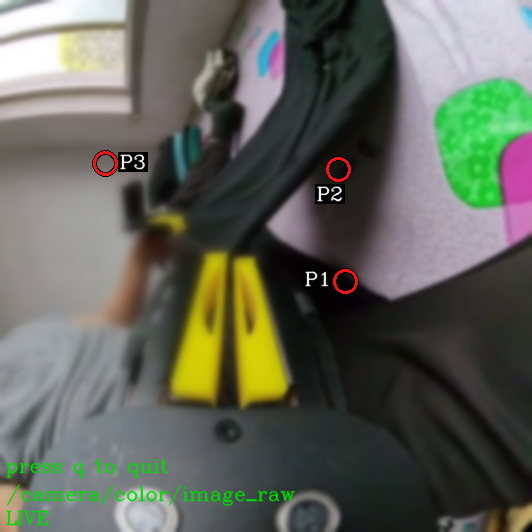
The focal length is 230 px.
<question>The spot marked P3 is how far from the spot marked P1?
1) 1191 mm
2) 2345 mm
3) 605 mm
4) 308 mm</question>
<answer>2)</answer>
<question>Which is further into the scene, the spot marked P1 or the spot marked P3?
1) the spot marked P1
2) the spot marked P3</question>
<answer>2)</answer>
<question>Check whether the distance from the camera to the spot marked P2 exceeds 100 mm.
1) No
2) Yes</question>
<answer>2)</answer>
